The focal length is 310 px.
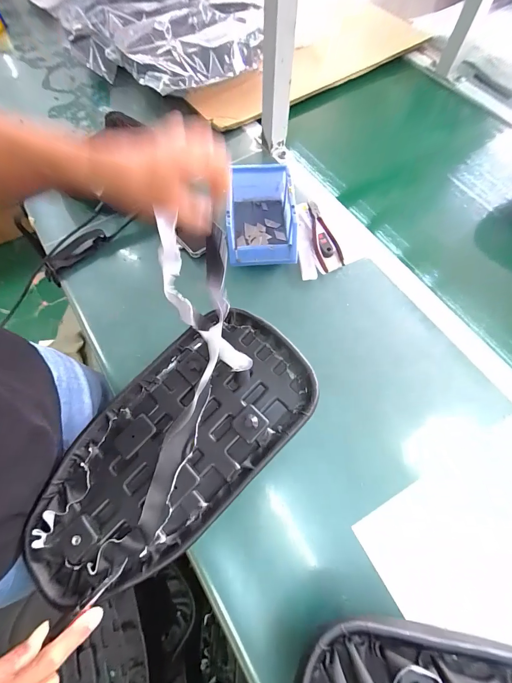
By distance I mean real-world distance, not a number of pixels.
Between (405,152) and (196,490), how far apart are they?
160.7cm

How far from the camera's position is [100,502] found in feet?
1.174

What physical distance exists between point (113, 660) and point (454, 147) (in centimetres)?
193.1

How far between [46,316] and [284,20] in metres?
1.468

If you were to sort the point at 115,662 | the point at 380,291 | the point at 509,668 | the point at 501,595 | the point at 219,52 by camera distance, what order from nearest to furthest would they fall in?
the point at 509,668 < the point at 501,595 < the point at 380,291 < the point at 115,662 < the point at 219,52

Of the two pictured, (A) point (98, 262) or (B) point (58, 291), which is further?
(B) point (58, 291)

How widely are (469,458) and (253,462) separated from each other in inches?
12.65

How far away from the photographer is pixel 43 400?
0.364 metres

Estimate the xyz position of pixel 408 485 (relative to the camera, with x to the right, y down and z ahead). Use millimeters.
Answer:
(209, 197, 422)

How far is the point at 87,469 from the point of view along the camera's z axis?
370 millimetres

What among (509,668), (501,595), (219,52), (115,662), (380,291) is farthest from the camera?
(219,52)

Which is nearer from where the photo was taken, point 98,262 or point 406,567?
point 406,567

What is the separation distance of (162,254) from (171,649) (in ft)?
2.636

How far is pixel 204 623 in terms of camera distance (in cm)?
71.1

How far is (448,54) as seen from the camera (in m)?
0.841

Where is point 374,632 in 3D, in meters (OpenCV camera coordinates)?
(0.110, 0.272, 0.287)

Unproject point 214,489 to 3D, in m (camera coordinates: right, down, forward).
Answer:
(-0.048, 0.172, 0.356)

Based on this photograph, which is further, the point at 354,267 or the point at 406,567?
the point at 354,267

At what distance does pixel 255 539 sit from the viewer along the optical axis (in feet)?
1.495

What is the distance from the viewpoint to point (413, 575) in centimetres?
36.5

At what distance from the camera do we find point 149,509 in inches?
13.19

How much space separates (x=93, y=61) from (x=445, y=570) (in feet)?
4.229

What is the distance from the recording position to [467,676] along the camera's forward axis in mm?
280
